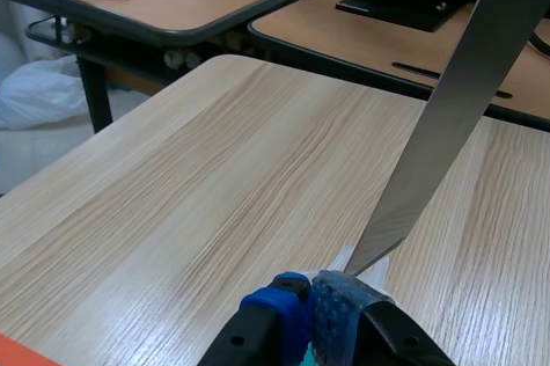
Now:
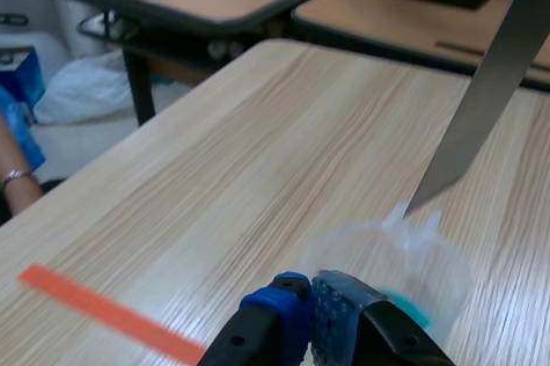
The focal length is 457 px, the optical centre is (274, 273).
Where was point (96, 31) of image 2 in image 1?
[47, 35]
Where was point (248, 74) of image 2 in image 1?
[199, 90]
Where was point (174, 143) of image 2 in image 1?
[114, 163]
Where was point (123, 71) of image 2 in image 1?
[78, 76]
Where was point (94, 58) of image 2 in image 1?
[49, 61]
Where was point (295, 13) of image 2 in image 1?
[252, 26]
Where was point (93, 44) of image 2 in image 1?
[47, 47]
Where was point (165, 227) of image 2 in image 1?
[97, 260]
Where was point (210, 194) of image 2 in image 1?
[150, 222]
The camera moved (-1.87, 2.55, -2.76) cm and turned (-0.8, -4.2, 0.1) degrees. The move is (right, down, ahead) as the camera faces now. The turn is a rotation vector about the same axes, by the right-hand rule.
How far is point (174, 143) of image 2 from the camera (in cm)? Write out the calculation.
Match in image 1: (114, 163)
Lens distortion: small
With the camera's turn undone = (114, 163) rotated by (0.8, 4.2, -0.1) degrees = (150, 159)
Parallax in x = 150 − 174 = -24 px
Pixels from centre = 150 − 274 = -124 px
Depth = (focal length × move right − pixels from centre × move ahead) / parallax = (457 × (-1.87) − (-124) × (-2.76)) / (-24) = (-854.59 − 342.24) / (-24) = -1196.83 / (-24) = 49.9 cm
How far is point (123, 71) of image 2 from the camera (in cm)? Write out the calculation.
Match in image 1: (78, 76)
Lens distortion: small
With the camera's turn undone = (78, 76) rotated by (0.8, 4.2, -0.1) degrees = (115, 74)
Parallax in x = 115 − 123 = -8 px, too small to triangulate
Estimated depth ≈ 206.1 cm
